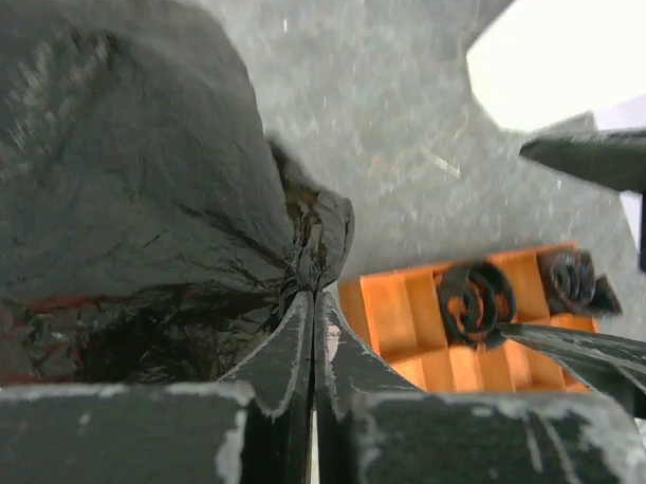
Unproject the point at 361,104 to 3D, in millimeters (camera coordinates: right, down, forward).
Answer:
(45, -165, 546)

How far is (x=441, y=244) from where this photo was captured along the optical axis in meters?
0.563

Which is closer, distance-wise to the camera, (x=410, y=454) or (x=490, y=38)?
(x=410, y=454)

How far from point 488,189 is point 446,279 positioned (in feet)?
0.636

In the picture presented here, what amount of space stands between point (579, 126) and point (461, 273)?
44.0 centimetres

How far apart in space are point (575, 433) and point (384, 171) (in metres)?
0.525

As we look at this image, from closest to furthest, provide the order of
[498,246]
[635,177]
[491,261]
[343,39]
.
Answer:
[635,177], [491,261], [343,39], [498,246]

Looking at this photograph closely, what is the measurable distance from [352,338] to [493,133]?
618mm

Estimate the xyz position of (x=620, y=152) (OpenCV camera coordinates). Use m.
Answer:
(0.121, -0.036, 0.185)

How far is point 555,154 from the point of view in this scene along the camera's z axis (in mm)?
194

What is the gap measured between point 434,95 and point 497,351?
0.334 m

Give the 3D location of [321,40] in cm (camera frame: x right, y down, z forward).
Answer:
(-0.1, -23.8, 53.8)

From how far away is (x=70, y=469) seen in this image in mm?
30

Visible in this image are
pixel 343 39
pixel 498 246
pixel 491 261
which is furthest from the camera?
pixel 498 246

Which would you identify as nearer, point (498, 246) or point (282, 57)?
point (282, 57)

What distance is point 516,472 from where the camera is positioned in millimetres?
30

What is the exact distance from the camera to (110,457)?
30 millimetres

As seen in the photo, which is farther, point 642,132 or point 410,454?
point 642,132

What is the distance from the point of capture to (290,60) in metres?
0.512

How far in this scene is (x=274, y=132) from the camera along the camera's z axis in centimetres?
48.8

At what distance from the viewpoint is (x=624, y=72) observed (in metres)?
0.485

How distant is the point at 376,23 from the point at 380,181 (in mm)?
213

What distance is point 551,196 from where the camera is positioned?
0.679 m
